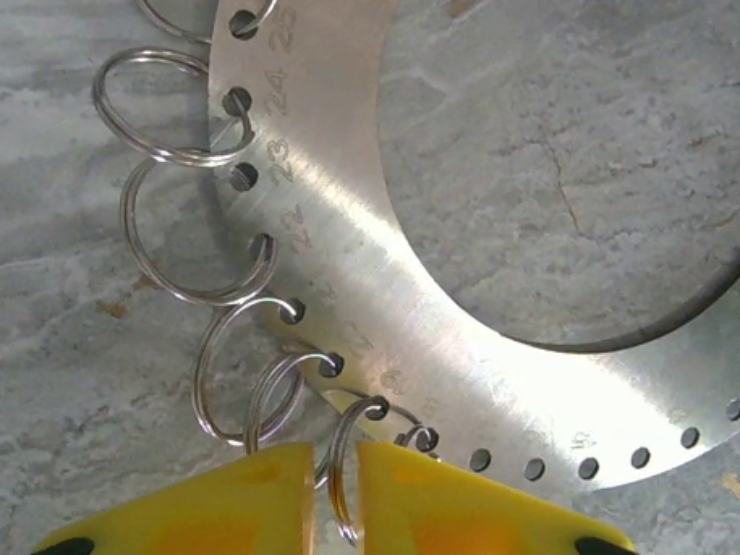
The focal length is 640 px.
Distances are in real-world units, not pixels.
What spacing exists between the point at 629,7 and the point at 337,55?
5.5 centimetres

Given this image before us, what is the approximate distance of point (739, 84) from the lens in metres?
0.124

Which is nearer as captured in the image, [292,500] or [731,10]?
[292,500]

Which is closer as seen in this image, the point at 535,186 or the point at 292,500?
the point at 292,500

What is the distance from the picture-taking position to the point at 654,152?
4.75 inches

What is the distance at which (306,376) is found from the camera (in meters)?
0.107

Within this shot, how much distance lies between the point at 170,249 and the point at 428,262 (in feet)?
0.142

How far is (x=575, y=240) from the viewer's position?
0.119 meters

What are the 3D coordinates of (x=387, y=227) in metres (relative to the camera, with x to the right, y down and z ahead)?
(0.003, -0.009, 0.107)

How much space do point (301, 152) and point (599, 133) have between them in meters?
0.055

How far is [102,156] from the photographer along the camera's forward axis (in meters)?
0.093

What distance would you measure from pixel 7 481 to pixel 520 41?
0.363ft

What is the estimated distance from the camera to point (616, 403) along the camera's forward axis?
0.125m

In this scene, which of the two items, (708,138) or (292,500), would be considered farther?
(708,138)

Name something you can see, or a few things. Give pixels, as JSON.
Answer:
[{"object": "keyring", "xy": [266, 262]}]

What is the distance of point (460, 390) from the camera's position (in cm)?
11.6

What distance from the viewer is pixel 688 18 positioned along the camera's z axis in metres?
0.118

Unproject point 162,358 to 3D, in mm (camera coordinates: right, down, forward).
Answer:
(-33, 13, 100)
